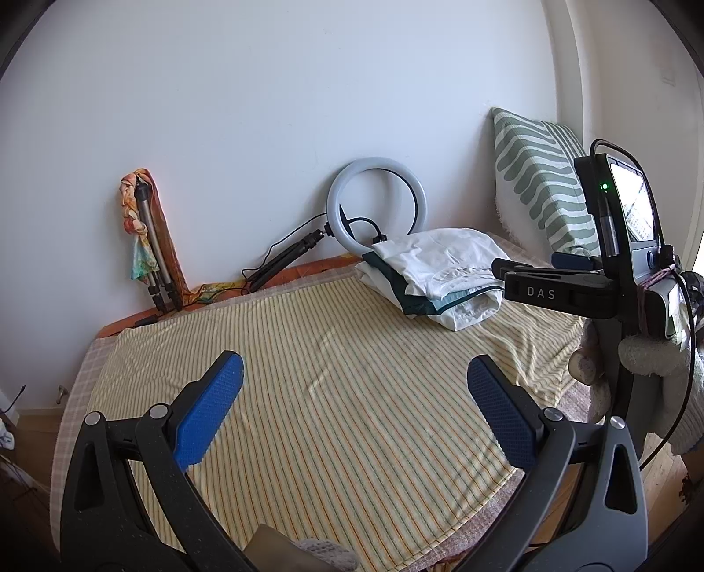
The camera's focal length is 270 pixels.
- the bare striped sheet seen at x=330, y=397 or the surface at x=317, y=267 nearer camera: the bare striped sheet seen at x=330, y=397
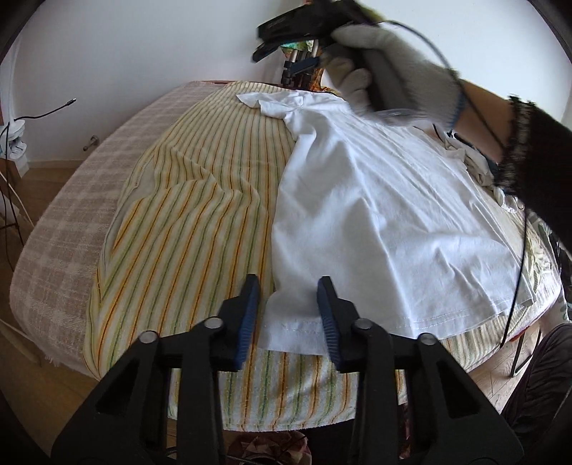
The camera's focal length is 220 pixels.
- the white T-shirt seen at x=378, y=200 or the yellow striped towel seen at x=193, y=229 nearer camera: the yellow striped towel
